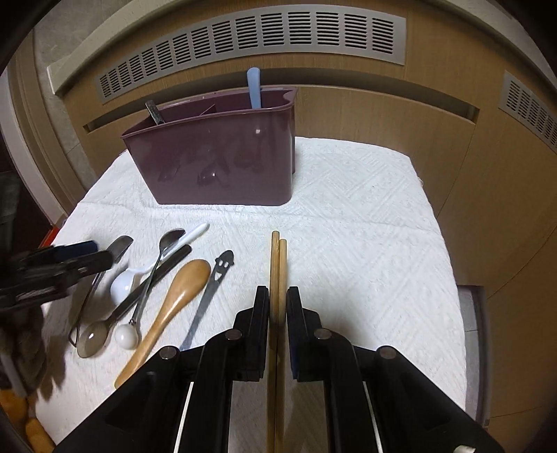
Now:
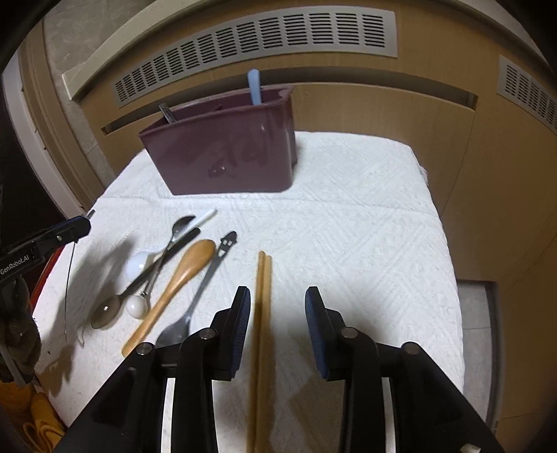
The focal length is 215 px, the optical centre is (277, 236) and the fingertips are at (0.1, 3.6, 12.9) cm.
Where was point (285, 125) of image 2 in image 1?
[291, 133]
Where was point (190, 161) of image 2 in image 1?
[178, 166]
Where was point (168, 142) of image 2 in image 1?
[154, 144]
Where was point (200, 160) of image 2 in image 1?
[189, 165]
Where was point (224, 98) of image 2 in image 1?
[218, 97]
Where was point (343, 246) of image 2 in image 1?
[351, 269]
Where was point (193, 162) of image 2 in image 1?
[181, 167]
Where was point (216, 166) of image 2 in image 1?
[205, 172]
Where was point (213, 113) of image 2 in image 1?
[207, 115]
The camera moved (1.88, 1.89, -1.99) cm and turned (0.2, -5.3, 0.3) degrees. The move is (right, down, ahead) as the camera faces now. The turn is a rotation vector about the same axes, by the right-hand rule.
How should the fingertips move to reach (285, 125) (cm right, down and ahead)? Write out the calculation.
Match in image 1: (291, 133)
Lens distortion: small
With the camera's turn undone = (291, 133) rotated by (-0.2, 5.3, -0.3) degrees = (311, 133)
Disparity in x = 311 - 285 = 26 px
Pixels from centre = 311 - 277 = 34 px
Depth = (focal length × move right - pixels from centre × move ahead) / disparity = (215 × 1.88 - 34 × (-1.99)) / 26 = (404.2 - (-67.66)) / 26 = 471.86 / 26 = 18.1 cm
Right of the camera ≈ 0.8 cm
Down from the camera ≈ -10.2 cm
Offset = (right, down, depth) - fingertips = (0.8, -10.2, 18.1) - (0.1, 3.6, 12.9) = (0.7, -13.8, 5.2) cm
Is that point where the fingertips would close? no
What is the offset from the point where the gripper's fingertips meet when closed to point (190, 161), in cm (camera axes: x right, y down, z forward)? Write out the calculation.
Match in image 1: (178, 166)
Lens distortion: significant, but it mostly cancels in the depth
With the camera's turn undone = (178, 166) rotated by (-0.2, 5.3, -0.3) degrees = (201, 170)
Disparity in x = 201 - 190 = 11 px
Pixels from centre = 201 - 277 = -76 px
Depth = (focal length × move right - pixels from centre × move ahead) / disparity = (215 × 1.88 - (-76) × (-1.99)) / 11 = (404.2 - 151.24) / 11 = 252.96 / 11 = 23.0 cm
Right of the camera ≈ -10.3 cm
Down from the camera ≈ -8.9 cm
Offset = (right, down, depth) - fingertips = (-10.3, -8.9, 23.0) - (0.1, 3.6, 12.9) = (-10.4, -12.5, 10.1) cm
Is that point where the fingertips would close? no
